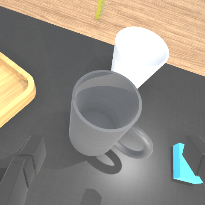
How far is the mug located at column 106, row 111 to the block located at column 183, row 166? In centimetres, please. about 13.0 cm
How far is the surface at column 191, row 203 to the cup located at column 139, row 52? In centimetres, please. about 23.8 cm
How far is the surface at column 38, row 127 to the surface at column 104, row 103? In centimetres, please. about 10.1 cm
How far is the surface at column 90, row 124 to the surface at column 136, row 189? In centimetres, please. about 13.7 cm
